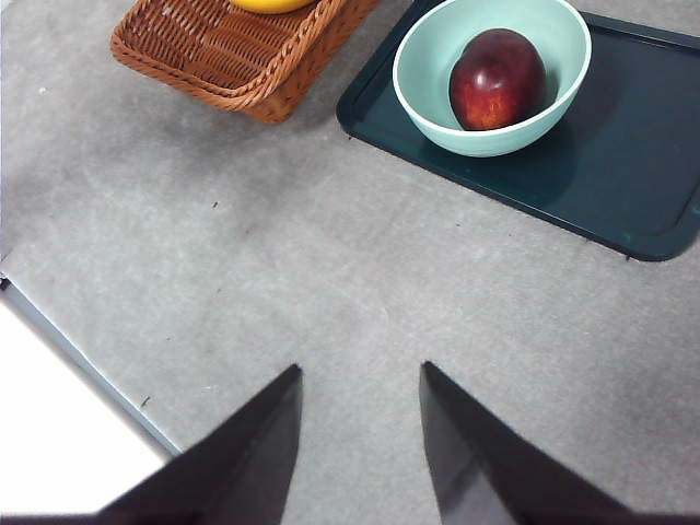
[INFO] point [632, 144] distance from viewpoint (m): 0.320
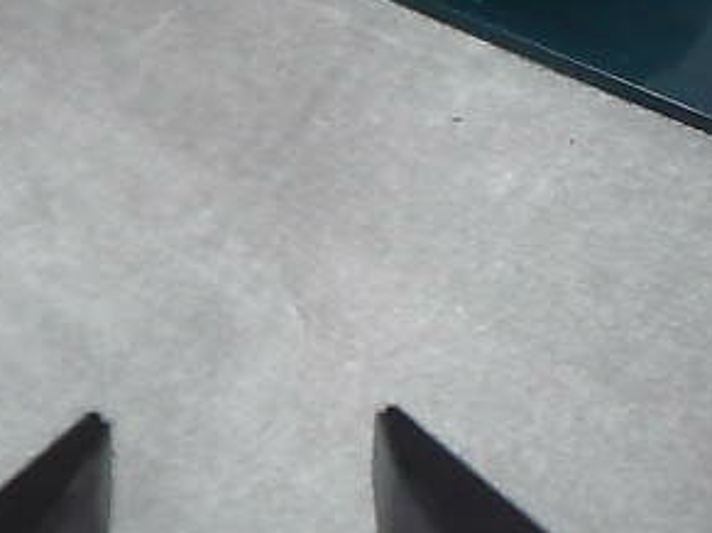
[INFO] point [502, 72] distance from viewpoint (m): 0.343
